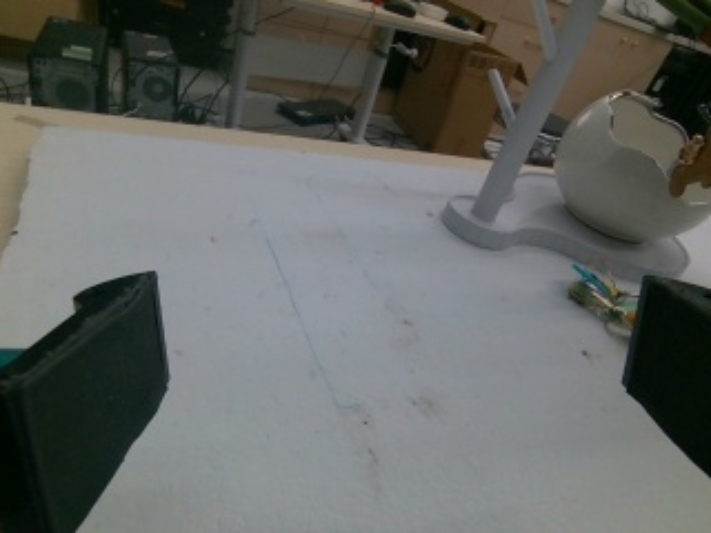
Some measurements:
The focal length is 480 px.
how far past pixel (341, 332) is pixel (478, 138), depth-wise
Give it in mm. Just the number. Answer: 2153
Find the depth of pixel (196, 23). Give it in mm. Just the number. Answer: 2410
The cracked-egg-shaped white bowl: more than 200 mm from the lens or not? Reply YES or NO. Answer: YES.
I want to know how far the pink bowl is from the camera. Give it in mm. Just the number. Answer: Not in view.
